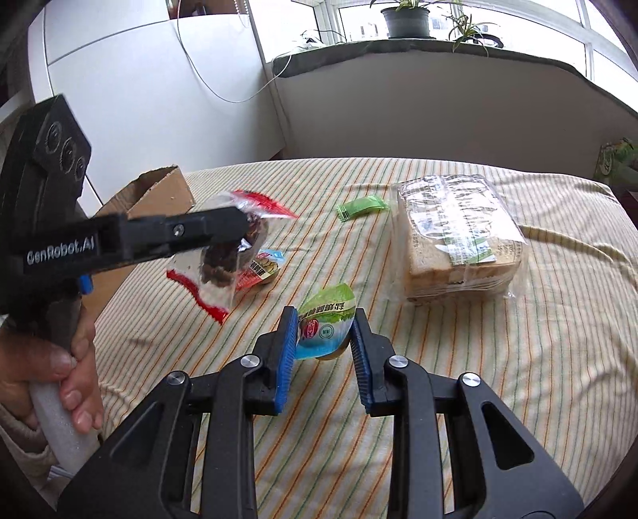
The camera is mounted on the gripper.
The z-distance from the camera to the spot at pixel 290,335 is 0.097 m.
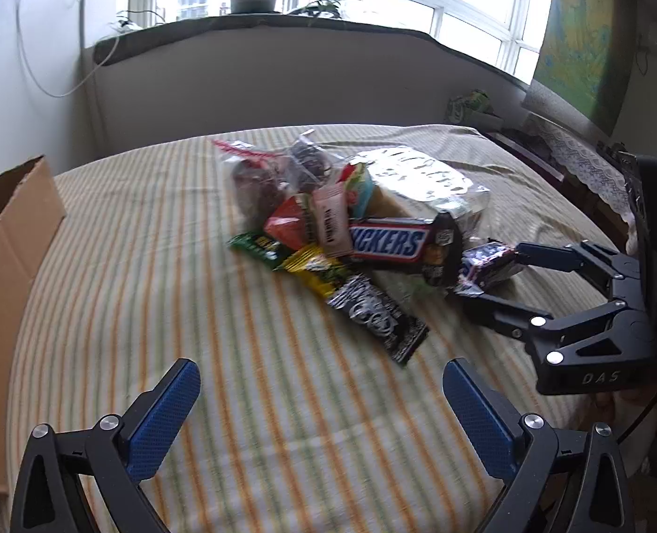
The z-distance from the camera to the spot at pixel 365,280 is 0.153 m.
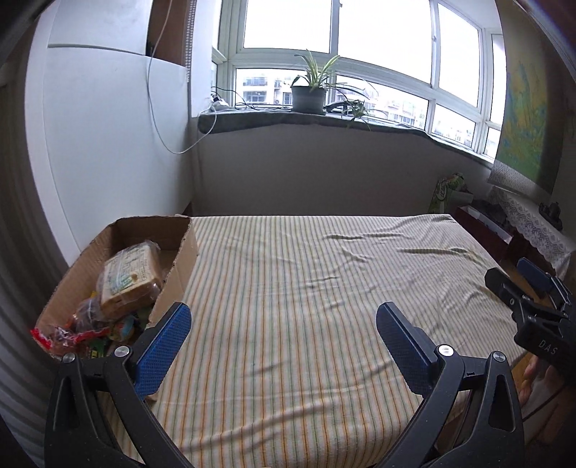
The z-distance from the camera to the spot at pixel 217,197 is 0.855 m.
